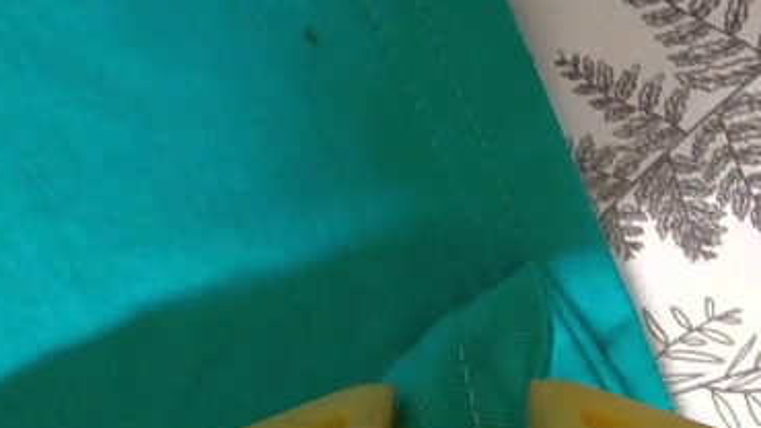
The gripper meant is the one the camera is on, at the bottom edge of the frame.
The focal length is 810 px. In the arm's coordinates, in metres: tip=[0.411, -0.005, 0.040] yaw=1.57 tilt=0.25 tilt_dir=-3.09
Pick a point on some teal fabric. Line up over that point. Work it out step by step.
Teal fabric: at (171, 122)
Spot straight below the gripper: (464, 418)
Error right in the picture ≈ -0.041 m
Error up in the picture ≈ 0.031 m
Picture right, in the arm's axes = (cos(yaw), sin(yaw)) = (cos(1.57), sin(1.57)) = (0.001, 1.000)
Picture up, in the arm's axes = (-sin(yaw), cos(yaw)) = (-1.000, 0.001)
Move = error right * picture right + error up * picture up = -0.041 * (0.001, 1.000) + 0.031 * (-1.000, 0.001) = (-0.031, -0.041) m
New position = tip + move = (0.411, -0.005) + (-0.031, -0.041) = (0.380, -0.046) m
Distance to move = sqrt((-0.031)^2 + (-0.041)^2) = 0.051 m
Lined up already (within 0.02 m)? 0.051 >= 0.02, so no
